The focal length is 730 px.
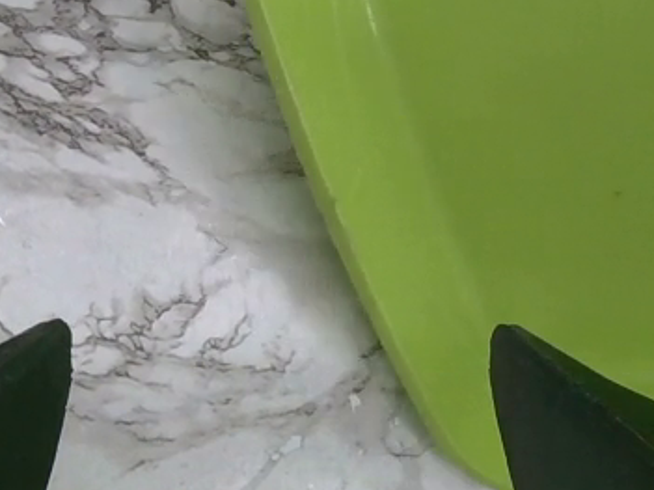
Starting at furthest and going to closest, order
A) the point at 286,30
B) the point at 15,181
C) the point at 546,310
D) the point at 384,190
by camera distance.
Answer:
the point at 546,310, the point at 384,190, the point at 15,181, the point at 286,30

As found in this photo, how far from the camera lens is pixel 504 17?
330mm

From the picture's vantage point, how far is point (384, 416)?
0.399 meters

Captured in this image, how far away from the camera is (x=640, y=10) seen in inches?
12.37

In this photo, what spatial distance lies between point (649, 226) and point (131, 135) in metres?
0.251

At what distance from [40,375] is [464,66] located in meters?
0.266

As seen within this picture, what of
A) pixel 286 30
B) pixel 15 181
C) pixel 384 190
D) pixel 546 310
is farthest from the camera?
pixel 546 310

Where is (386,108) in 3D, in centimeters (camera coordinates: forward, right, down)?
(35.5, 2.9, -6.6)

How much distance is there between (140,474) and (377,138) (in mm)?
194

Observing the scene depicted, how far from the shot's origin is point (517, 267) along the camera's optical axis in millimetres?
378

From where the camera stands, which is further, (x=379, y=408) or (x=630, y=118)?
(x=379, y=408)

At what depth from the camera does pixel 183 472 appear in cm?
34.7

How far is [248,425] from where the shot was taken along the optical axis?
1.193 ft

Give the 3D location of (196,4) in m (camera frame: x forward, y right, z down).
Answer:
(0.367, -0.066, -0.121)

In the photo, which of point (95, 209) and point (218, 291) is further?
point (218, 291)

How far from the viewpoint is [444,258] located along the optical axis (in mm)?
384

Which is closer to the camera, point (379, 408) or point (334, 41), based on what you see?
point (334, 41)

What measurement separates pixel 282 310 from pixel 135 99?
0.127m

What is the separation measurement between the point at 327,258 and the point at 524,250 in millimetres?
102

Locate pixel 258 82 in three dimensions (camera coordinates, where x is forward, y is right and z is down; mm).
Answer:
(379, -36, -84)

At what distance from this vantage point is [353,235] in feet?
1.084

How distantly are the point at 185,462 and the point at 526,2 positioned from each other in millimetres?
264

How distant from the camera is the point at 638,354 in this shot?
0.371 m
